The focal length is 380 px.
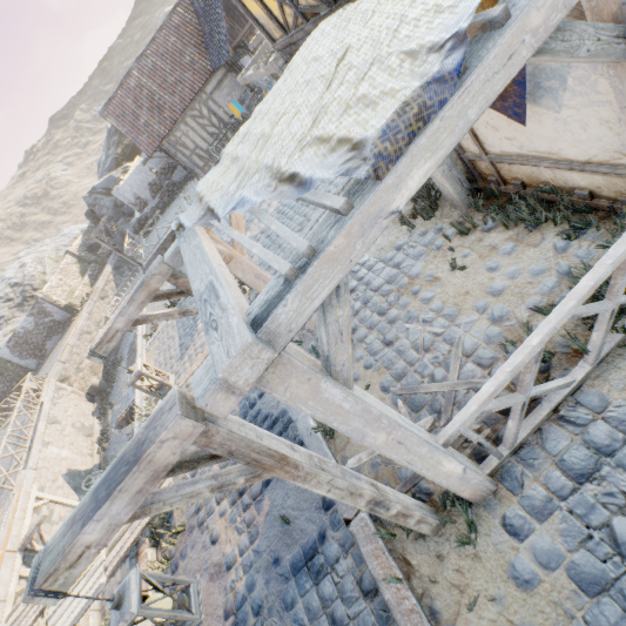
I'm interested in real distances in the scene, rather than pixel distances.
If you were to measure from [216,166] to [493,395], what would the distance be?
3.65m

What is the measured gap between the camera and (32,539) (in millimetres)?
12453

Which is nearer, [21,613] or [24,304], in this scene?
[21,613]

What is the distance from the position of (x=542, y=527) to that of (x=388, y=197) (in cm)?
306

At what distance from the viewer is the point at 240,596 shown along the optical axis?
16.0ft

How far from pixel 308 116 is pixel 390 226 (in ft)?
14.0

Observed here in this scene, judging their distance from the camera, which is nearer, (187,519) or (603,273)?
(603,273)

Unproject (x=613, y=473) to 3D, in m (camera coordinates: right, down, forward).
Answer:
(2.31, 1.24, 3.11)

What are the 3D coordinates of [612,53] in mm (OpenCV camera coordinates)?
(1597, -1395, 2090)

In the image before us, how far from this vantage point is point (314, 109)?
104 inches

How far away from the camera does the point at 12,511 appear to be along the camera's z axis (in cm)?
1348

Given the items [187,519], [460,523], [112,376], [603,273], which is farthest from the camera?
[112,376]

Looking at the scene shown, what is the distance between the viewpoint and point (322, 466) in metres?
2.76

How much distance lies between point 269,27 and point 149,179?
2230 centimetres

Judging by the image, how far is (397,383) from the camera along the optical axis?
4.89 meters

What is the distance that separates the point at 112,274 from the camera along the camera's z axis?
3105cm

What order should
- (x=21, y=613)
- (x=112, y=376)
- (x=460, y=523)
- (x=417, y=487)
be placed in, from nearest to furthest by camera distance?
(x=460, y=523)
(x=417, y=487)
(x=21, y=613)
(x=112, y=376)

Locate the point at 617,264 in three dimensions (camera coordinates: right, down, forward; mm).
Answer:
(2288, -370, 2995)

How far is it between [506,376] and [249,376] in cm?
220

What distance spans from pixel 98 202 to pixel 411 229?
1408 inches

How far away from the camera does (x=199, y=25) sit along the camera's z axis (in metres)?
18.4

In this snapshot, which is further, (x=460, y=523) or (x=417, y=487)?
(x=417, y=487)

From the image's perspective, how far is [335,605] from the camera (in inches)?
158
